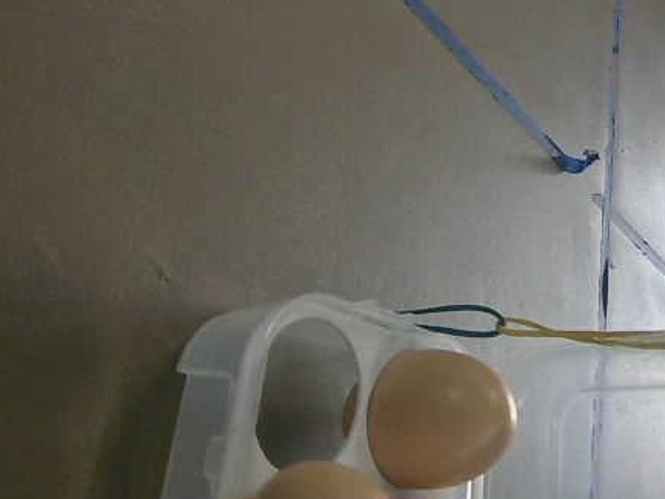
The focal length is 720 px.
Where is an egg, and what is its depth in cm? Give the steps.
Location: (439, 411)
Opposite edges: (367, 419), (514, 419)
Size in pixels = 514 - 367 = 147 px
Real size ≈ 4.7 cm
Distance = focal length * real size / size in pixels = 720 * 4.7 / 147 = 23.0 cm
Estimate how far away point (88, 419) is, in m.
0.181
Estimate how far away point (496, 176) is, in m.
0.367
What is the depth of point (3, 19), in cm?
18.0
